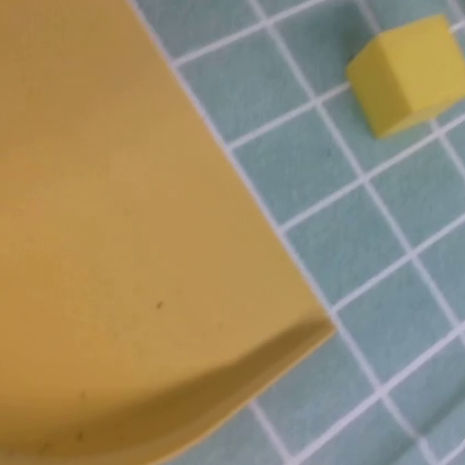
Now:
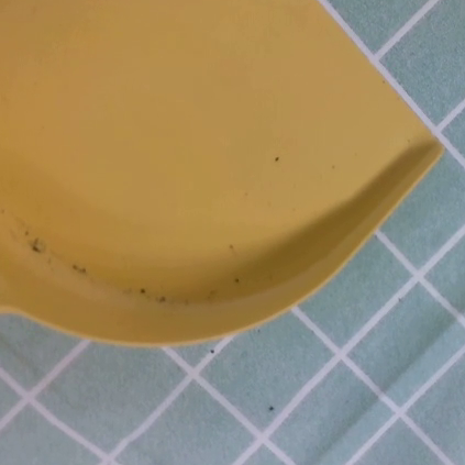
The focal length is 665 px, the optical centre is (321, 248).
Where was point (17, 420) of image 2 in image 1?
out of view
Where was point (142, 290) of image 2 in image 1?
out of view
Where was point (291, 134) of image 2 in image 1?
[182, 285]
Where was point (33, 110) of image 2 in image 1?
out of view
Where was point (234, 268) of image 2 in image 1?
[82, 421]
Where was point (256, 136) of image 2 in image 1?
[144, 279]
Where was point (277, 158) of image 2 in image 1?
[158, 305]
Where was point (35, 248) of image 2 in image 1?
out of view
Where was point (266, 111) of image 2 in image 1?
[161, 256]
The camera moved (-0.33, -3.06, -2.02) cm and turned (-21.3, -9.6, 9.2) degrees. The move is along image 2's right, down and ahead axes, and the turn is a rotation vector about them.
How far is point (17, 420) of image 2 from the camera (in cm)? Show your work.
In image 1: out of view, so can't triangulate
Estimated depth ≈ 26.7 cm
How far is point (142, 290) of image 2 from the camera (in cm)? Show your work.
In image 1: out of view, so can't triangulate
Estimated depth ≈ 27.1 cm
